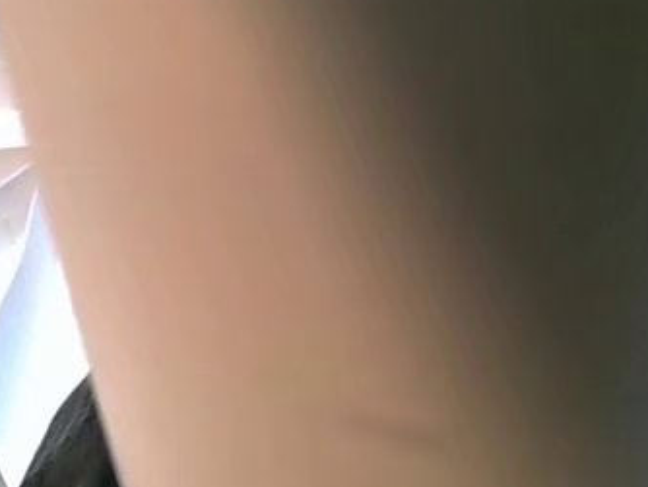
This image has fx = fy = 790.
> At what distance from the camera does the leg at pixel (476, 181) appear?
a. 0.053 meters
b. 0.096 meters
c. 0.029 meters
a
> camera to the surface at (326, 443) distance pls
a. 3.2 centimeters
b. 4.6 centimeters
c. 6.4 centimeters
c
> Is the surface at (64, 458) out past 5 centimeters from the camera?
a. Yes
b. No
a
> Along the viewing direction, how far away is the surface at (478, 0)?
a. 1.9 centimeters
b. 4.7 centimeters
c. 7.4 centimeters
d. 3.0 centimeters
b
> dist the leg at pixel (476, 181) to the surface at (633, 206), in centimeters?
1.1 centimeters
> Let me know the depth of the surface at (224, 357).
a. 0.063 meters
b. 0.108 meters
a
